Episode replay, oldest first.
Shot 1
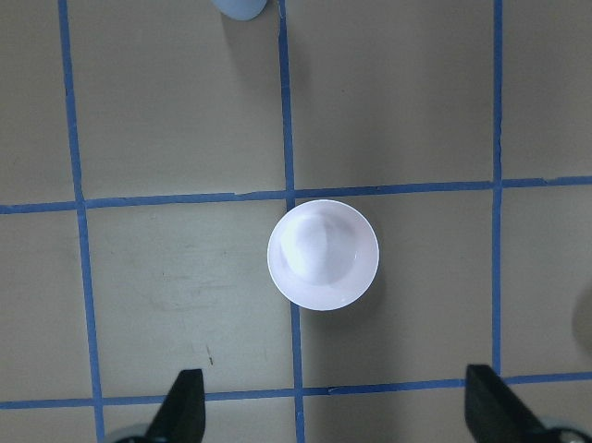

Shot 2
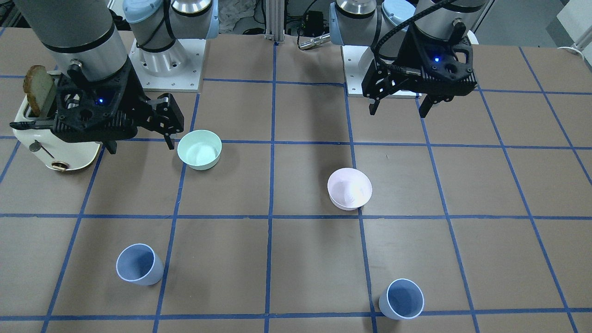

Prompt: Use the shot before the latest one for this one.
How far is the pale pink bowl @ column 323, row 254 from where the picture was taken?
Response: 50.0 centimeters

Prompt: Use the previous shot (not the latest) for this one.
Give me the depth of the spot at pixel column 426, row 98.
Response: 48.6 centimeters

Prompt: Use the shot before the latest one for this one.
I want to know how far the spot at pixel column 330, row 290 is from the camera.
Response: 49.4 centimeters

